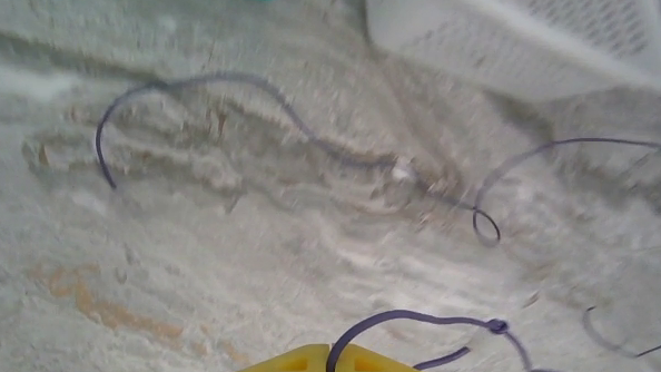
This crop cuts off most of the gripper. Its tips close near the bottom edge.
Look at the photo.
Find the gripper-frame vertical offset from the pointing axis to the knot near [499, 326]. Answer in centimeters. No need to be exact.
down by 14

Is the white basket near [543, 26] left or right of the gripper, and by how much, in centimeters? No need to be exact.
right by 13

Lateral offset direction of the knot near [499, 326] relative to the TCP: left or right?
right

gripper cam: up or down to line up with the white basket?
up

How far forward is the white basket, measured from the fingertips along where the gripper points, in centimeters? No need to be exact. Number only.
21

